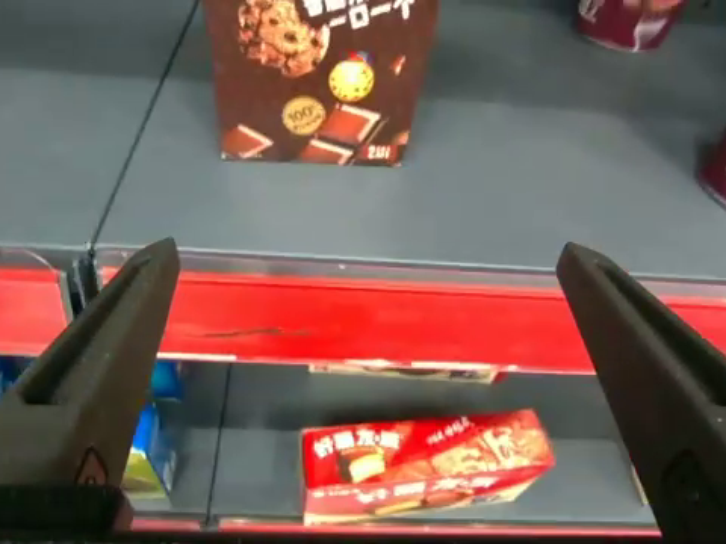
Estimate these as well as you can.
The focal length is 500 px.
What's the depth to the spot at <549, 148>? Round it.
Around 27 cm

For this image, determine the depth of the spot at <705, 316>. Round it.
Around 22 cm

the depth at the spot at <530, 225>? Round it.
Around 23 cm

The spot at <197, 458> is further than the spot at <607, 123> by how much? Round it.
Around 21 cm

